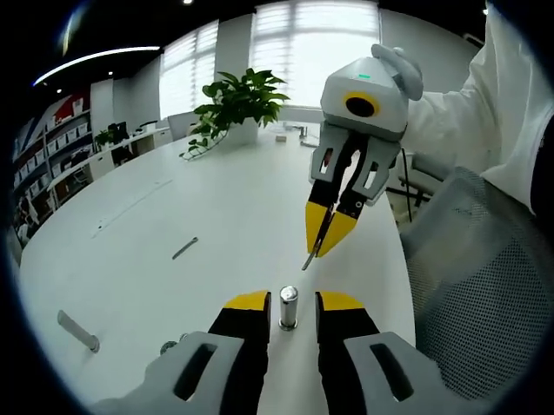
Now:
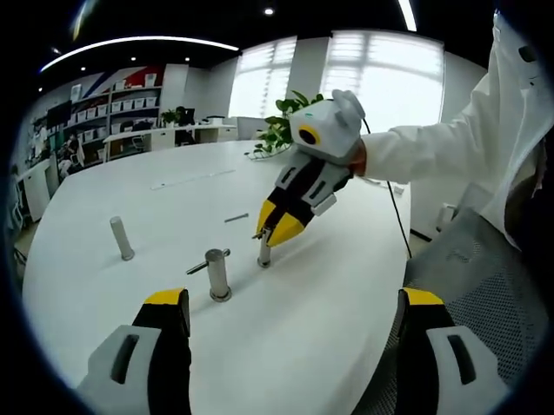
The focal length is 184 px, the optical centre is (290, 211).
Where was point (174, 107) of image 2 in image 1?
[105, 126]
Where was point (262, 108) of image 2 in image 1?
[192, 101]
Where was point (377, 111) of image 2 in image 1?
[311, 78]
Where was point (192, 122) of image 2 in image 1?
[126, 136]
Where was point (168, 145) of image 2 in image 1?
[108, 169]
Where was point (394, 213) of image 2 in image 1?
hidden
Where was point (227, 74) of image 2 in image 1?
[151, 76]
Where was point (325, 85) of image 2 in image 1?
[254, 61]
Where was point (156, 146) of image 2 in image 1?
[96, 174]
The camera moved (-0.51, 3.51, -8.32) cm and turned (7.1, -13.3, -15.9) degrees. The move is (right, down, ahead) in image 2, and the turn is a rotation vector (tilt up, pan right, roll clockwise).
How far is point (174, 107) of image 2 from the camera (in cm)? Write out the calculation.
Same point in image 1: (105, 126)
Lens distortion: too large to triangulate
Depth ≈ 365.2 cm
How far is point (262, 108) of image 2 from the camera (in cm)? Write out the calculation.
Same point in image 1: (192, 101)
Lens distortion: too large to triangulate
Depth ≈ 310.5 cm
